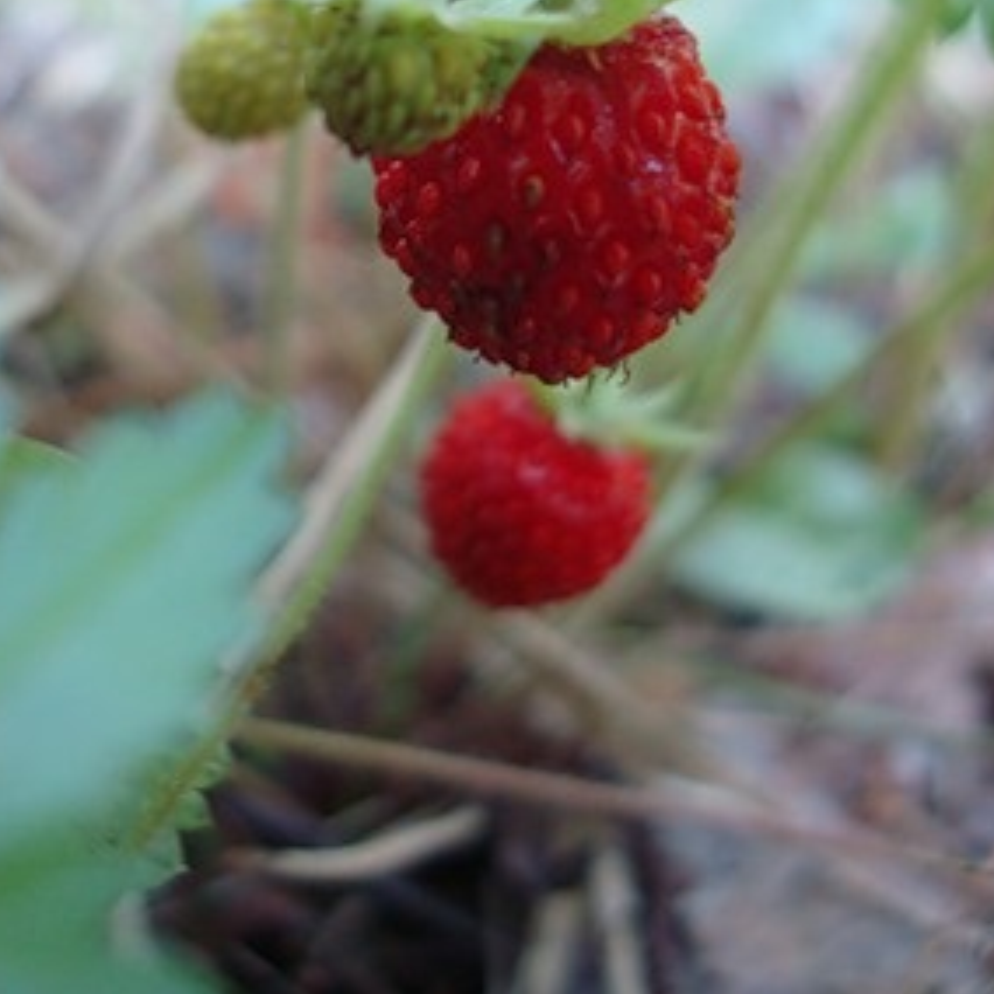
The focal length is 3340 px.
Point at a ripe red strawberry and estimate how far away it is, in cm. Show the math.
Location: (572, 204)
Opposite edges: (439, 313), (715, 89)
Size in the image = √((715 - 439)² + (313 - 89)²) = 355 px
Physical size ≈ 1.3 cm
Distance = focal length · physical size / size in the image = 3340 · 1.3 / 355 = 12.2 cm
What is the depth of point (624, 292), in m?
0.125
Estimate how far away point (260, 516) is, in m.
0.088
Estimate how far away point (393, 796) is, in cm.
17.2
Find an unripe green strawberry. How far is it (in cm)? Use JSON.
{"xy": [397, 75], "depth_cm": 11.7}
